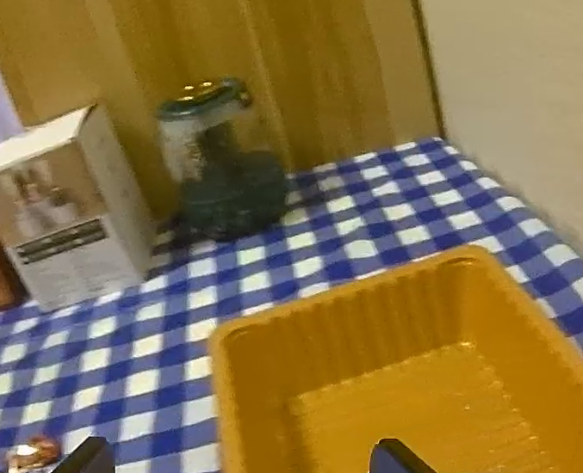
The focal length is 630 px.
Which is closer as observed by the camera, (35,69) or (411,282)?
(411,282)

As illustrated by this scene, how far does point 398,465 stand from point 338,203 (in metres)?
0.629

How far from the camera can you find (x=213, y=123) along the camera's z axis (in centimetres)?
66.7

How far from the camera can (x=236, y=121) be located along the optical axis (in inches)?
26.82

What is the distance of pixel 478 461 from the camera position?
375mm

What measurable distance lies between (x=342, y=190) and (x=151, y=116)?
0.248 metres

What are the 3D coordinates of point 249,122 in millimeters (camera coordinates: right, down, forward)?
(-44, -124, 689)

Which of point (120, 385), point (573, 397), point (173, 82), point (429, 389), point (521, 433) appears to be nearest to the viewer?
point (573, 397)

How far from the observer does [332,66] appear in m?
0.780

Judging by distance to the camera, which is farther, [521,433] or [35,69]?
[35,69]

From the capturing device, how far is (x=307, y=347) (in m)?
0.468

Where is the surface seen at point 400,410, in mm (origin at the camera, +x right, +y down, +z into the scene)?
(78, 120, 434)

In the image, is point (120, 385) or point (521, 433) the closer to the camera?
point (521, 433)

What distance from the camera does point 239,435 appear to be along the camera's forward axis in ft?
1.197

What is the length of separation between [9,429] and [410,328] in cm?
36.6

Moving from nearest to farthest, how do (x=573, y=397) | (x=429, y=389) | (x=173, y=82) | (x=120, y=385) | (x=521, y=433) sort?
(x=573, y=397)
(x=521, y=433)
(x=429, y=389)
(x=120, y=385)
(x=173, y=82)

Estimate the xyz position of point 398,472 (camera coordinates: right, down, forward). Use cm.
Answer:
(2.0, 4.3, 11.1)

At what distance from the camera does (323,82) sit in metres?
0.787

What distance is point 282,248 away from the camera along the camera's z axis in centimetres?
68.0

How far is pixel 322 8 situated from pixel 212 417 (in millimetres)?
503

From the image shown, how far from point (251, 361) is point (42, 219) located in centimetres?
32.2

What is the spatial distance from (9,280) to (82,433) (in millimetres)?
304

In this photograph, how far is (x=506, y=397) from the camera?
0.414 metres
